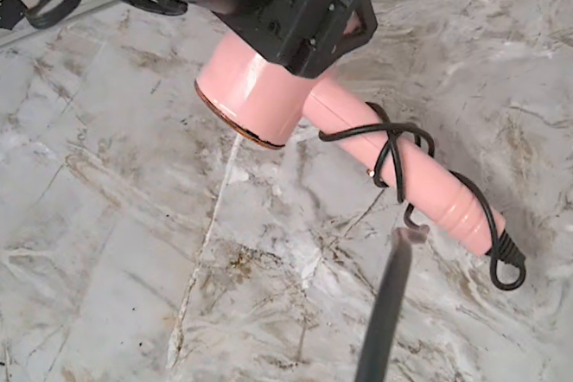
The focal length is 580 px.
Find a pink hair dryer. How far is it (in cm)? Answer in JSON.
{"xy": [264, 98], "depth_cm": 37.6}
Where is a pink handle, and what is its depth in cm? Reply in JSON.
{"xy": [333, 109], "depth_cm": 43.1}
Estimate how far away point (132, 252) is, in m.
0.481
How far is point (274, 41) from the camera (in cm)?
32.0
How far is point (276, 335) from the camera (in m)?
0.446
